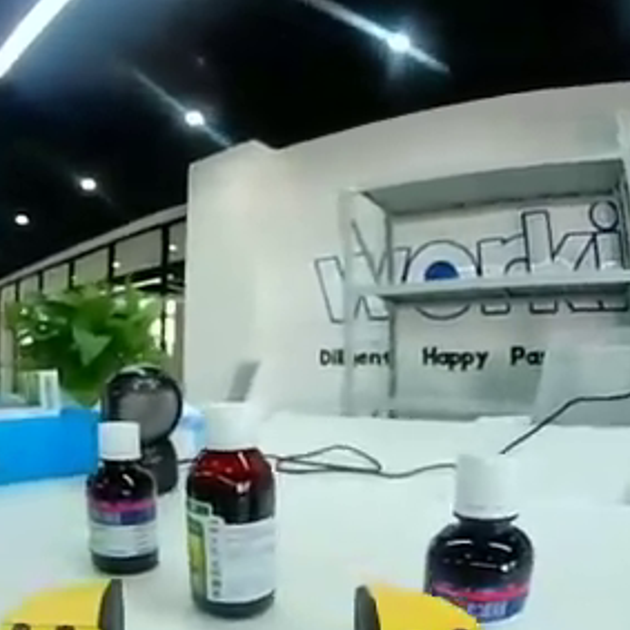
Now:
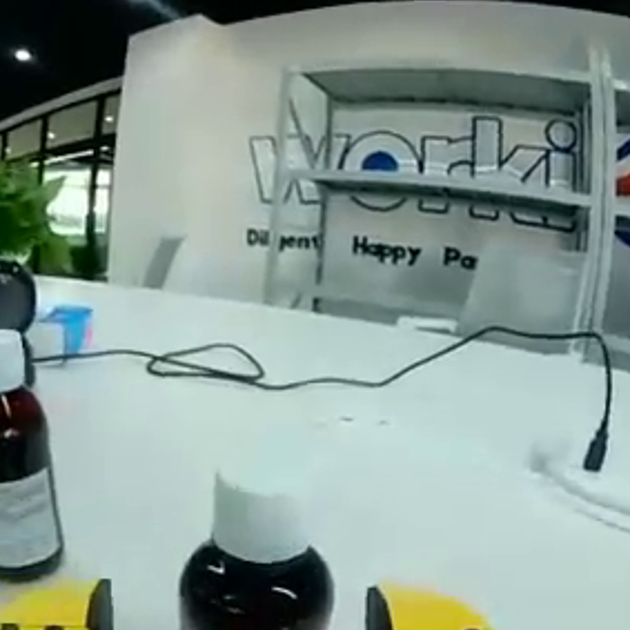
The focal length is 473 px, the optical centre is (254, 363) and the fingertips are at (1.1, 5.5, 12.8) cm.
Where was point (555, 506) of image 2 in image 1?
out of view
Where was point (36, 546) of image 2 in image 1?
[266, 584]
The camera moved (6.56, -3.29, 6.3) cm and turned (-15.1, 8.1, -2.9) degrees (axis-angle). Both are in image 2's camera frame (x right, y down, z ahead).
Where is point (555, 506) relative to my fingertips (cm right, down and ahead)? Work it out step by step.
In image 1: out of view, so can't triangulate
Depth ≈ 27.4 cm
Right of the camera ≈ 21.3 cm
Down from the camera ≈ 10.1 cm
Offset = (right, down, depth) - fingertips = (21.3, 10.1, 27.4) - (1.1, 5.5, 12.8) = (20.2, 4.6, 14.6) cm
Would the fingertips close on that exact spot? no
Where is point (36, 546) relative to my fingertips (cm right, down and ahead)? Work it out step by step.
In image 1: (266, 584)
Lens distortion: too large to triangulate
Depth ≈ 18.8 cm
Right of the camera ≈ -10.0 cm
Down from the camera ≈ 8.4 cm
Offset = (right, down, depth) - fingertips = (-10.0, 8.4, 18.8) - (1.1, 5.5, 12.8) = (-11.1, 2.9, 6.0) cm
Would the fingertips close on that exact spot? no
